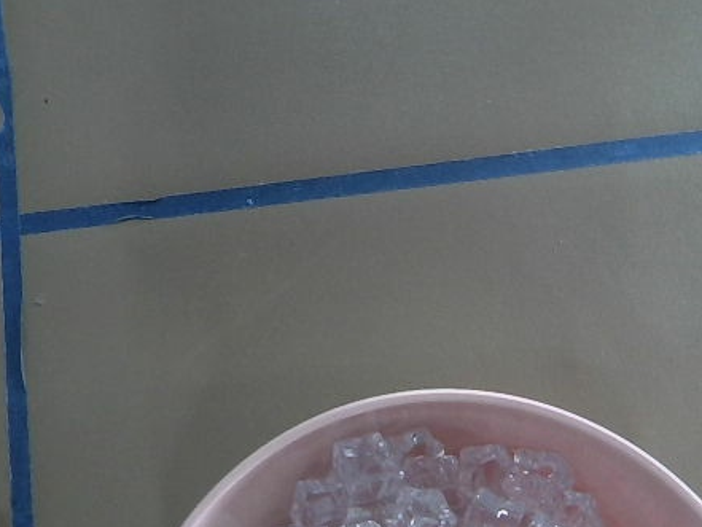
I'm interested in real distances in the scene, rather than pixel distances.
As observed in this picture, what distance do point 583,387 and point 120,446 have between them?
20.8 cm

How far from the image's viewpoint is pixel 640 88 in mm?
332

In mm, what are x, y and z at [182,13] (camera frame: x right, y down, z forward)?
(-80, -119, 352)

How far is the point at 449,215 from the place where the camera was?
0.332 meters

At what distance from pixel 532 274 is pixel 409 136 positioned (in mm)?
84

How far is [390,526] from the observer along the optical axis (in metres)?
0.273

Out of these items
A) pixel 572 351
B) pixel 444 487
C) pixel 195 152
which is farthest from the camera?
pixel 195 152

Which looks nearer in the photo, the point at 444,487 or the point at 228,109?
the point at 444,487

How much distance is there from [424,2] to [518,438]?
204 mm

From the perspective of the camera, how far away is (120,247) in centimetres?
34.2

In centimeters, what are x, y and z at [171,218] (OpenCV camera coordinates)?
(-8.3, -2.1, 34.1)

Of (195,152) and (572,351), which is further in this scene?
(195,152)

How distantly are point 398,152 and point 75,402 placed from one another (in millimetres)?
187

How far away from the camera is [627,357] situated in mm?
320

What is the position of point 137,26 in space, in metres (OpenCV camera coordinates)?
(-0.102, -0.113, 0.353)

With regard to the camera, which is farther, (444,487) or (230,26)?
(230,26)

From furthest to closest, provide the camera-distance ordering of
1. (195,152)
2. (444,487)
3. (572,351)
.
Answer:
(195,152)
(572,351)
(444,487)

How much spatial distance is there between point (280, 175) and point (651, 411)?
194mm

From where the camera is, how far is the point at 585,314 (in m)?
0.323

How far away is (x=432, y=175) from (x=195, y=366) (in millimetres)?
138

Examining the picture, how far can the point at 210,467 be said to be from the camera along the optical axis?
327mm

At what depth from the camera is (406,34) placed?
0.343m

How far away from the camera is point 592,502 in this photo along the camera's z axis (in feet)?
0.897
